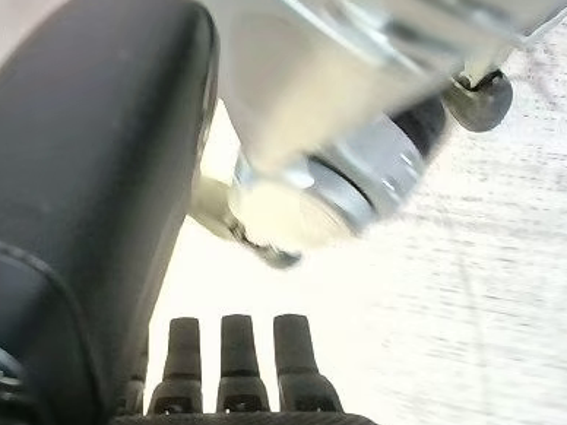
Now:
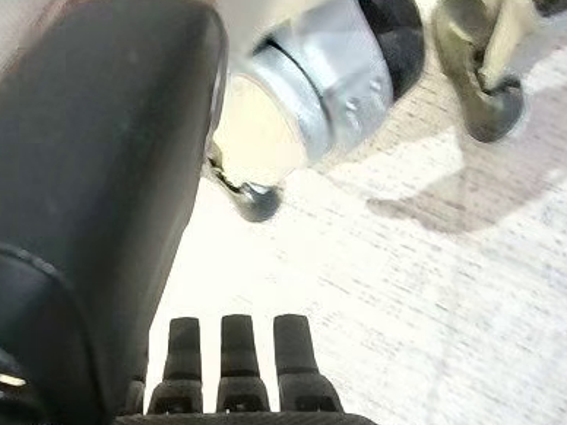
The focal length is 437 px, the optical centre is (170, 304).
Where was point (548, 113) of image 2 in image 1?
[531, 91]
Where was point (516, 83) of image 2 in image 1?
[498, 73]
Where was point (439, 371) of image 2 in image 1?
[510, 358]
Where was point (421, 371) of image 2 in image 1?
[494, 363]
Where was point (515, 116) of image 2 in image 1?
[506, 103]
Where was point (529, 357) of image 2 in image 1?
out of view
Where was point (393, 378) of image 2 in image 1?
[469, 377]
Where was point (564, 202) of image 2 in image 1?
out of view
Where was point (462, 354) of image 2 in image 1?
[527, 335]
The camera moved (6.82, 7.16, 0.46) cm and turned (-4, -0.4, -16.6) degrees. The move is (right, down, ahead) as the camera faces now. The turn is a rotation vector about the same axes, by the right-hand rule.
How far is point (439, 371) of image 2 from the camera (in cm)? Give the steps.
Match in image 1: (510, 358)
Lens distortion: small
Corrected for the turn = (510, 358) rotated by (4, 0.4, 16.6) degrees = (485, 422)
Parallax in y = 422 - 371 = 51 px
Pixels from centre = 422 - 304 = 118 px
Depth = (focal length * move down - pixels from centre * move ahead) / parallax = (437 * 7.16 - 118 * 0.46) / 51 = (3128.92 - 54.28) / 51 = 3074.64 / 51 = 60.3 cm
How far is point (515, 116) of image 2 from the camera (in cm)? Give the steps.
Match in image 1: (506, 103)
Lens distortion: small
Corrected for the turn = (506, 103) rotated by (4, 0.4, 16.6) degrees = (570, 174)
Parallax in y = 174 - 116 = 58 px
Pixels from centre = 174 - 304 = -130 px
Depth = (focal length * move down - pixels from centre * move ahead) / parallax = (437 * 7.16 - (-130) * 0.46) / 58 = (3128.92 - (-59.8)) / 58 = 3188.72 / 58 = 55.0 cm
